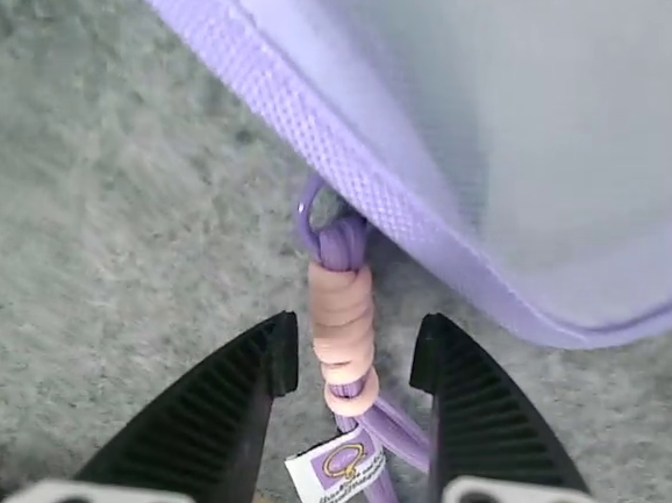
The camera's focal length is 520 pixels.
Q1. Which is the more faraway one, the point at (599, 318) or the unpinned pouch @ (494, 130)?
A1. the point at (599, 318)

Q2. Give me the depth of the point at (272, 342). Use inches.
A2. 4.6 inches

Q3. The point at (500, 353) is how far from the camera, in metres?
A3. 0.145 metres

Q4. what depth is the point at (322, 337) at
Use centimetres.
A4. 12.5 centimetres

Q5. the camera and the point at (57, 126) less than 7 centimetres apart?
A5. no

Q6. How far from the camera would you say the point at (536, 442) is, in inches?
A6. 3.5 inches

